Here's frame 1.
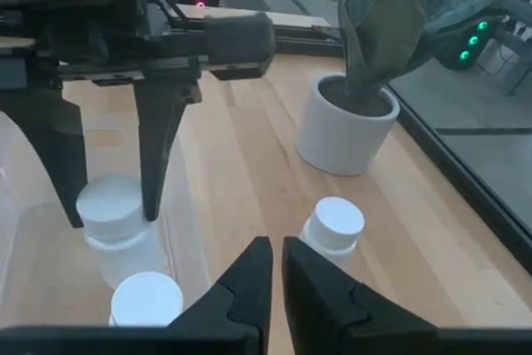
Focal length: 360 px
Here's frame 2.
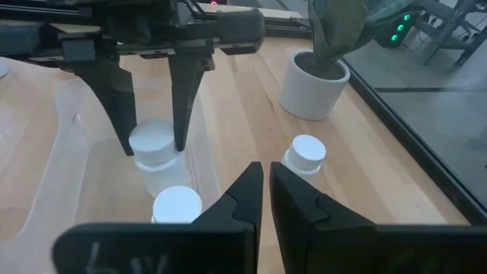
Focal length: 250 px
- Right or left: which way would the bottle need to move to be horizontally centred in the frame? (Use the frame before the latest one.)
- Right.
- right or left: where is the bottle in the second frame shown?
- Left.
